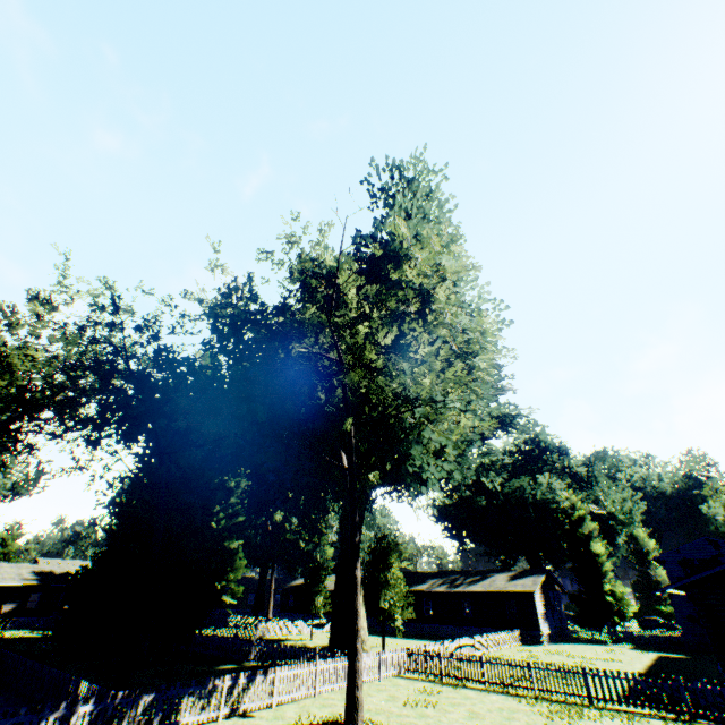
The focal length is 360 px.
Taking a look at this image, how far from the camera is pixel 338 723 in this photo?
13.1 metres

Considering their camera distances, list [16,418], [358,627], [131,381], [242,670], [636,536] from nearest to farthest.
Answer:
1. [358,627]
2. [131,381]
3. [242,670]
4. [16,418]
5. [636,536]

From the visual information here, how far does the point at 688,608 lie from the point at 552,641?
514 inches

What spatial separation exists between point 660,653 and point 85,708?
139ft

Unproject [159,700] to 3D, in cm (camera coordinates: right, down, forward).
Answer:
(-684, 1137, 1219)

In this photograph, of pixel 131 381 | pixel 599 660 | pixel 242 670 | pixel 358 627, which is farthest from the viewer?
pixel 599 660

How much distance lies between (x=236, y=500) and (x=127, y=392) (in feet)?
133

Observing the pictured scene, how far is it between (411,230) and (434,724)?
23974 millimetres

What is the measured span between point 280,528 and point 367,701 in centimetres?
4659

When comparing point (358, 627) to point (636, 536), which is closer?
point (358, 627)

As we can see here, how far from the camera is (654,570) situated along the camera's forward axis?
67062mm

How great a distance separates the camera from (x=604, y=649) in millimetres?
32781

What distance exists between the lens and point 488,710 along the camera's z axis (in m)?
15.0

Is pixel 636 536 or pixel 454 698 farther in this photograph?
pixel 636 536

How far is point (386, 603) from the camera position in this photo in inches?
961

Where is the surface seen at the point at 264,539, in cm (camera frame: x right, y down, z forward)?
(-1616, 2924, 5978)

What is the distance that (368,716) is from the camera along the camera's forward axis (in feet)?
46.3

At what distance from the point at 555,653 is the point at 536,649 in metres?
2.58

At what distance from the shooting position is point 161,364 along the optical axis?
822 inches

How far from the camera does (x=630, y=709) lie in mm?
15469

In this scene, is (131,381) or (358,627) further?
(131,381)

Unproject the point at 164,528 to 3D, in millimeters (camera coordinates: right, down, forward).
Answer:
(-15345, 12883, 28141)

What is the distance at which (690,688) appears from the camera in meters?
14.7
